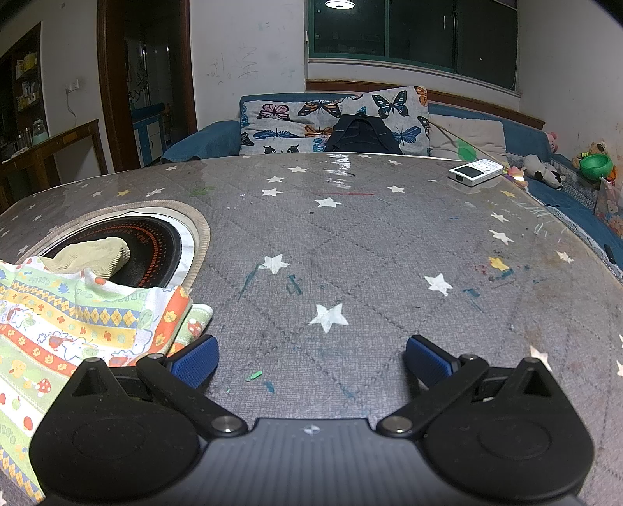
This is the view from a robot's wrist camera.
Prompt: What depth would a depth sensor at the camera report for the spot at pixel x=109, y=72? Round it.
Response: The camera is 147 cm from the spot at pixel x=109, y=72.

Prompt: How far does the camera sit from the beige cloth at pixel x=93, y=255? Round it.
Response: Maybe 21 cm.

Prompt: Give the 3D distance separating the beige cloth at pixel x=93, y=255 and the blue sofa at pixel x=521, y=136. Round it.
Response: I'd say 234 cm.

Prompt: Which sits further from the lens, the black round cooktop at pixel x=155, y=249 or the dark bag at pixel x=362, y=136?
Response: the dark bag

